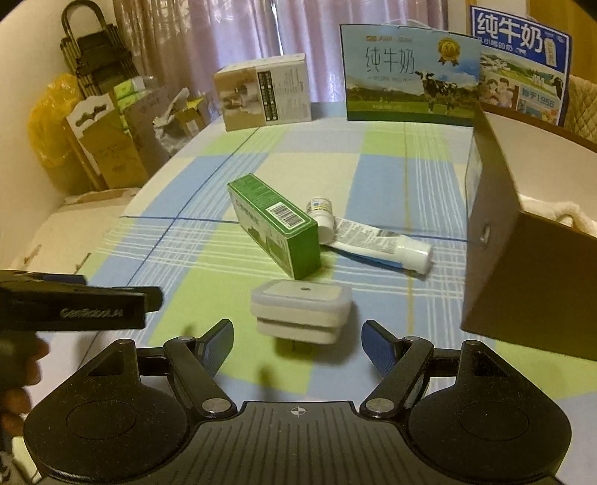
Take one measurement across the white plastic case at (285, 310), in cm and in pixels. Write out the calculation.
Actual size ≈ 6.4 cm
Edges: (250, 308), (349, 315)
Size in pixels = √((349 − 250)² + (315 − 308)²) = 99 px
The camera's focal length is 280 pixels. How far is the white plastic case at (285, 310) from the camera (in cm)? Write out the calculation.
Distance from the camera = focal length × actual size / size in pixels = 280 × 6.4 / 99 = 18.1 cm
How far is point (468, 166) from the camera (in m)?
0.292
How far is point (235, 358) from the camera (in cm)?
20.5
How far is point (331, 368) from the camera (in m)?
0.192
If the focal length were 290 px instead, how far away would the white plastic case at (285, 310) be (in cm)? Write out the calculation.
Distance from the camera = focal length × actual size / size in pixels = 290 × 6.4 / 99 = 18.7 cm
